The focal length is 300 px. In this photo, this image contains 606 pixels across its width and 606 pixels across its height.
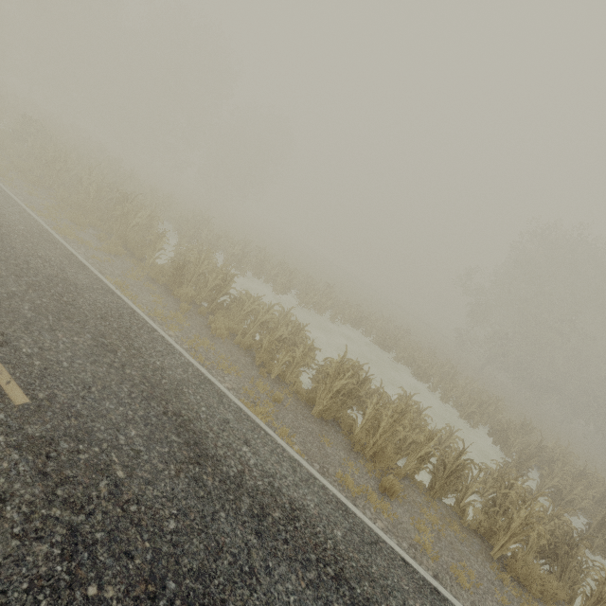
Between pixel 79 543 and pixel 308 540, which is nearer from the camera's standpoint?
pixel 79 543

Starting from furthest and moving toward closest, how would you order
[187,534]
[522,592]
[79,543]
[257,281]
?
1. [257,281]
2. [522,592]
3. [187,534]
4. [79,543]

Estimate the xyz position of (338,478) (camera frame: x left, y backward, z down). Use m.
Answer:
(-0.83, -7.10, 4.12)

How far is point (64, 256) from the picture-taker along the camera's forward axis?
29.6 feet

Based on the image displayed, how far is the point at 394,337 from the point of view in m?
21.5

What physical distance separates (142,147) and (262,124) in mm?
18661

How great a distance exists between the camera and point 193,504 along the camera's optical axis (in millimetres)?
4516

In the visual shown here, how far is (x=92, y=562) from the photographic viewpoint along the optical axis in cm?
335

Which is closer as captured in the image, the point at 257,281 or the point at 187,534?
the point at 187,534

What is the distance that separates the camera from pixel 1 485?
3.53 metres

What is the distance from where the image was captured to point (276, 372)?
9.47 meters

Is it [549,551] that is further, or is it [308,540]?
[549,551]

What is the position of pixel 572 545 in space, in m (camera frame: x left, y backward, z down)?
(-7.78, -8.75, 7.01)

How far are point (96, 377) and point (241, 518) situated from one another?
11.8 ft

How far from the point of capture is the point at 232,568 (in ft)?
13.2

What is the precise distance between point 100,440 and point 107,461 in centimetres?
38

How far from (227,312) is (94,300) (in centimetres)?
483

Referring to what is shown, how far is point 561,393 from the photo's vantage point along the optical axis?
95.2 feet

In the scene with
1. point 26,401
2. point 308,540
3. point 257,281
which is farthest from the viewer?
point 257,281

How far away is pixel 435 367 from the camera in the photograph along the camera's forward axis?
19.6 meters
